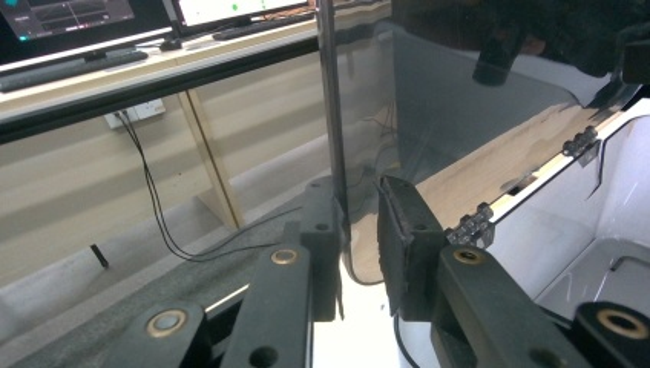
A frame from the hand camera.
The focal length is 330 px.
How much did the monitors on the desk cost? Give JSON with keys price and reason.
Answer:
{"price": null, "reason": "can't tell the price from a photo"}
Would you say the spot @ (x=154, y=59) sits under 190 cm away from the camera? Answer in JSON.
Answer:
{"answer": true}
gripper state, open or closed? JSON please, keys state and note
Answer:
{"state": "open", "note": "only partly open, there is a narrow gap between the fingers"}
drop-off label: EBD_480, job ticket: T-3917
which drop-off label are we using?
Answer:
EBD_480
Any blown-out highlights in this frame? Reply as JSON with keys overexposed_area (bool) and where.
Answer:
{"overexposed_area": true, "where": "bright white patch at the bottom, near the middle"}
